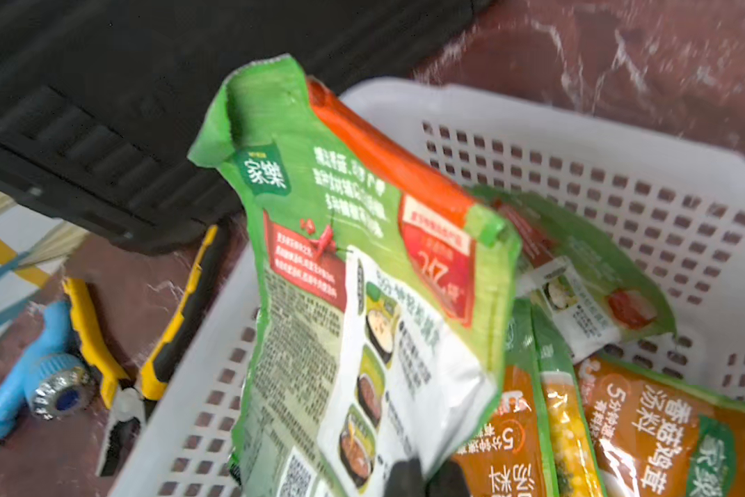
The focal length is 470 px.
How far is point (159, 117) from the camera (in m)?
0.284
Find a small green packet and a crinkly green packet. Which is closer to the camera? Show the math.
Small green packet: pixel (605, 305), depth ≈ 26.2 cm
Crinkly green packet: pixel (382, 256), depth ≈ 11.0 cm
Compare the depths: 11.0 < 26.2
Closer: crinkly green packet
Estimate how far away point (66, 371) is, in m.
0.338
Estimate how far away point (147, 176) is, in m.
0.306
